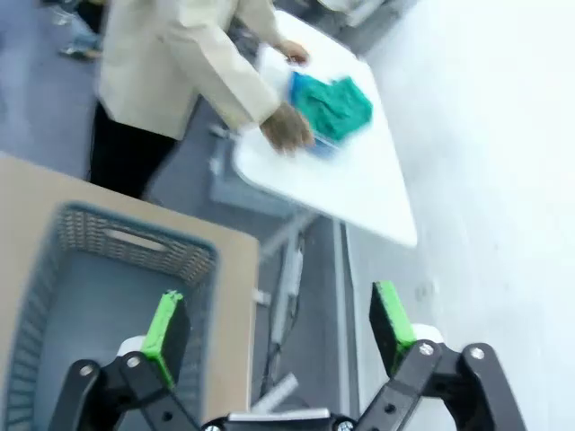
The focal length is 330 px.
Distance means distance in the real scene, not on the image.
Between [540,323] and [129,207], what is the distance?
119.0cm

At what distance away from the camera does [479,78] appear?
135.2cm

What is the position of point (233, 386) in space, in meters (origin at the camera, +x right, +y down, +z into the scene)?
(-0.090, 0.254, 0.453)

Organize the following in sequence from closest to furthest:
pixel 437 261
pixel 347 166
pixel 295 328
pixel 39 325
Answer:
pixel 39 325
pixel 347 166
pixel 437 261
pixel 295 328

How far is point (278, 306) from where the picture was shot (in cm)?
175.6

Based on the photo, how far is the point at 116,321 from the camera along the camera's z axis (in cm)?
40.5

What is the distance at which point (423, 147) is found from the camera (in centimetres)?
164.1

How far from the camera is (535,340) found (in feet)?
2.648

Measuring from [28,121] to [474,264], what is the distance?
2.249 meters

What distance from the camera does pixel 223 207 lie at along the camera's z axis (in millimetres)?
1747

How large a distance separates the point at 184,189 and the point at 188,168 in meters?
0.163

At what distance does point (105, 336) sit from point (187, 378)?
0.453ft

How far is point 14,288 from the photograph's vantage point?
333 millimetres

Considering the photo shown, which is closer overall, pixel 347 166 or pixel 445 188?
pixel 347 166

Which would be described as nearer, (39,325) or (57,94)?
(39,325)

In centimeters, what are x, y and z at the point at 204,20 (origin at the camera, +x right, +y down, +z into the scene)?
(-13.6, -31.4, 42.9)

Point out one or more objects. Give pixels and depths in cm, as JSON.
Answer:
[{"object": "side table", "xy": [368, 198], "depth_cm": 78.6}]

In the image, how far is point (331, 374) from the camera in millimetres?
1671
